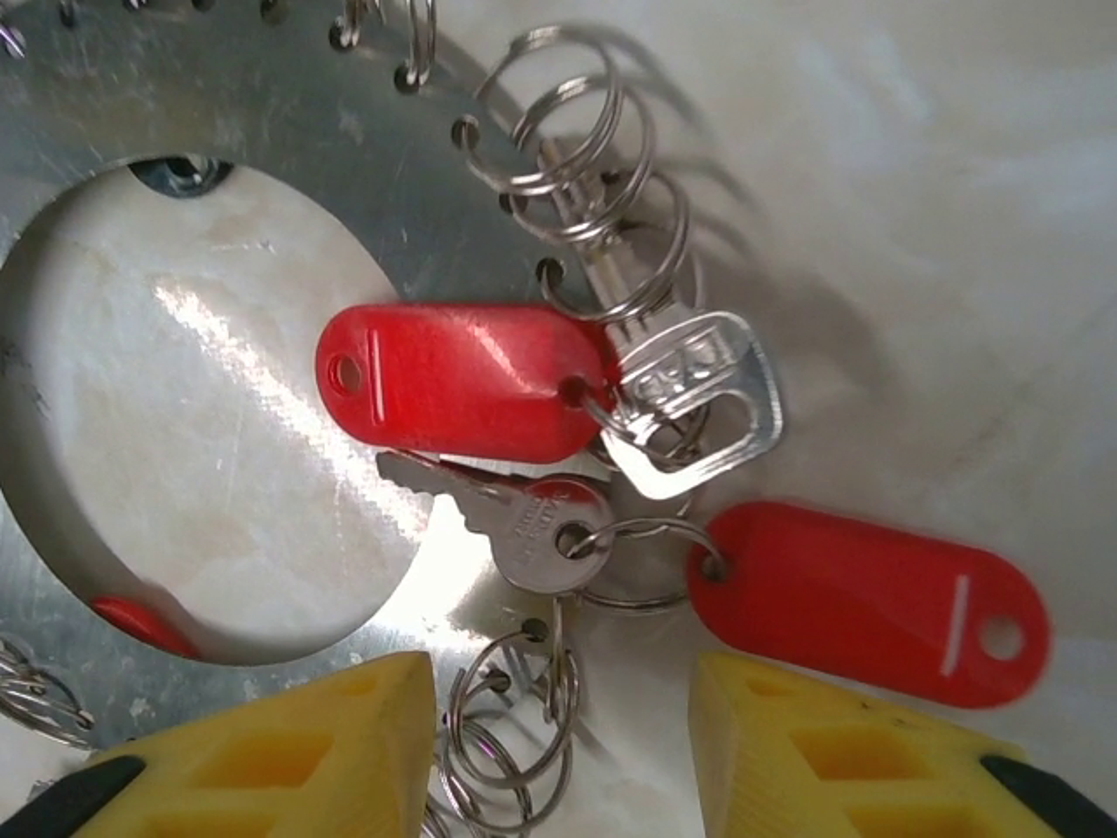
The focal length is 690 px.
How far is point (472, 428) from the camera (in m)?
0.098
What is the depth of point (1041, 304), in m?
0.090
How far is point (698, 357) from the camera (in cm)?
10.0
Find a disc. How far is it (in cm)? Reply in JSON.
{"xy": [227, 105], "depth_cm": 10.6}
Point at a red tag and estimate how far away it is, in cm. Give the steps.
Pixel: (864, 603)
Endpoints: (688, 558), (1050, 648)
Apparent size = √((1050 − 688)² + (648 − 558)²) = 373 px
Actual size ≈ 5.0 cm
Distance = focal length × actual size ÷ apparent size = 690 × 5.0 ÷ 373 = 9.2 cm
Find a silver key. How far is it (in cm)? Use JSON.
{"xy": [524, 519], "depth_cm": 10.5}
